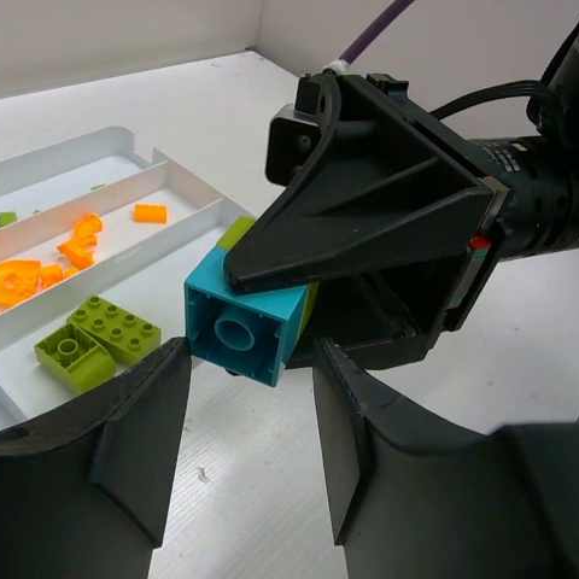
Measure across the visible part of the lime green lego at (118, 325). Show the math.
Actual size ~ 3.0 cm
Edges: (103, 344), (129, 312)
Apparent size = sqrt((129 - 103)**2 + (344 - 312)**2) = 41 px
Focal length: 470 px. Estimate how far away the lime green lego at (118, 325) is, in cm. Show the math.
Distance = focal length * actual size / apparent size = 470 * 3.0 / 41 = 34.4 cm
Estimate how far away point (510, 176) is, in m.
0.19
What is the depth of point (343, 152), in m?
0.18
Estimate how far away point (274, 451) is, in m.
0.34
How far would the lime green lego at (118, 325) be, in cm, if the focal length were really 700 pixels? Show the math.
Distance = focal length * actual size / apparent size = 700 * 3.0 / 41 = 51.2 cm
